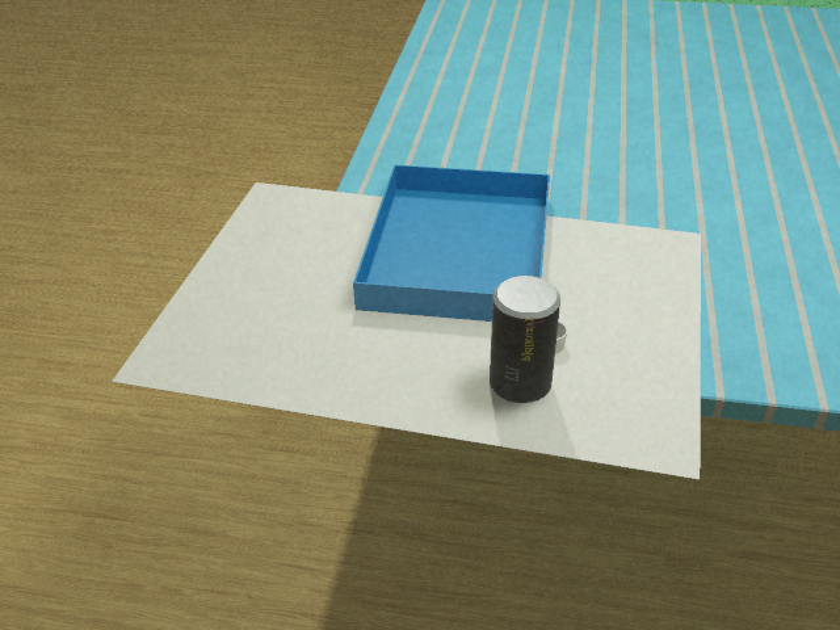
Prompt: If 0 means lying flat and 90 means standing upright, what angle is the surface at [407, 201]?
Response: Roughly 0°.

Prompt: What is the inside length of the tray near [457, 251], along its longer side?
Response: Roughly 263 millimeters.

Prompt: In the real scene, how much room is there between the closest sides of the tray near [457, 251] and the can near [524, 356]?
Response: Roughly 65 millimeters.

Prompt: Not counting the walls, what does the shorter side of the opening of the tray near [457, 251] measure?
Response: Roughly 208 millimeters.

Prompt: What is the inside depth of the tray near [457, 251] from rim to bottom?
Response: Roughly 38 millimeters.

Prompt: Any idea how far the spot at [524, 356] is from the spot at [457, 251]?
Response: Roughly 286 millimeters.

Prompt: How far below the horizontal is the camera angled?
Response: Roughly 40°.

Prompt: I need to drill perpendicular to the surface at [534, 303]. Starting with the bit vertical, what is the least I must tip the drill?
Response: Roughly 0°.

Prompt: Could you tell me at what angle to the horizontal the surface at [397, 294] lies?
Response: Roughly 90°.

